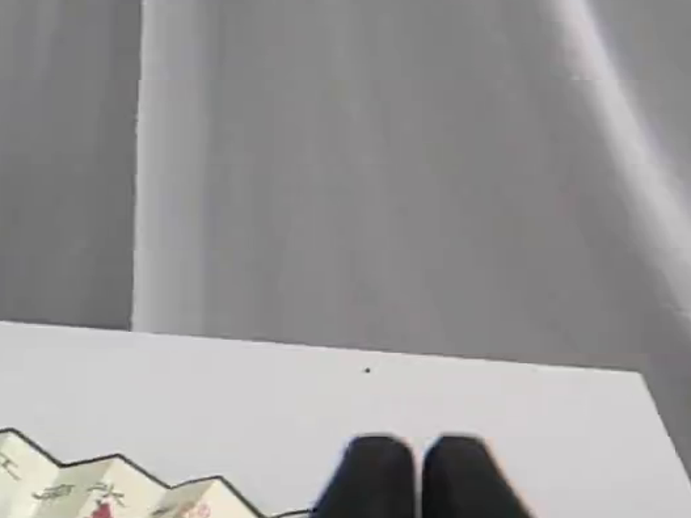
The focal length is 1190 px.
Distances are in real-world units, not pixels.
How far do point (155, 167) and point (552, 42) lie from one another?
496mm

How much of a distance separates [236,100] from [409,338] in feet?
1.252

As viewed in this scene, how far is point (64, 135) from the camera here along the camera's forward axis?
144.9 cm

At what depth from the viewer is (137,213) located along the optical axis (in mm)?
1477

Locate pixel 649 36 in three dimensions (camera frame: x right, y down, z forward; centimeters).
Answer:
(36.7, -26.9, 141.8)

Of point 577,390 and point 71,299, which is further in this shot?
point 71,299

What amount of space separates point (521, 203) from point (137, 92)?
1.591ft

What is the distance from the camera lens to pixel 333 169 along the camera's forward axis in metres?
1.456

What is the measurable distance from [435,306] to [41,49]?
0.571m

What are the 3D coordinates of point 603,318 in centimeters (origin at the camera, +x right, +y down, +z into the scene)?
(33.6, 7.7, 154.0)

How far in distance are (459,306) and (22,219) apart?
0.553m

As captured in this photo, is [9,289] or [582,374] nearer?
[582,374]

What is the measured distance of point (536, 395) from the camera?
73.4 cm

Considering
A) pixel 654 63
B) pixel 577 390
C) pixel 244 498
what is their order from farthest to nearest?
1. pixel 654 63
2. pixel 577 390
3. pixel 244 498

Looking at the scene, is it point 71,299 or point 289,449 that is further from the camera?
point 71,299

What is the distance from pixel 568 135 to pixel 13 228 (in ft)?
2.267

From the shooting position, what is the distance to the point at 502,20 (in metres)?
1.392

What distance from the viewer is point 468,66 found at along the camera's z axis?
1.411 meters

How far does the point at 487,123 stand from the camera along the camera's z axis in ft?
4.722

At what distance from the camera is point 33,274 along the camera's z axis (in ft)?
4.994

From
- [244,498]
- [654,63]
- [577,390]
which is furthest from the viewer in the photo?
[654,63]

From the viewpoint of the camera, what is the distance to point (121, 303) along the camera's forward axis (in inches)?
60.21

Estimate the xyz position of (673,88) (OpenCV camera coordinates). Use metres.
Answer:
(0.403, -0.210, 1.444)
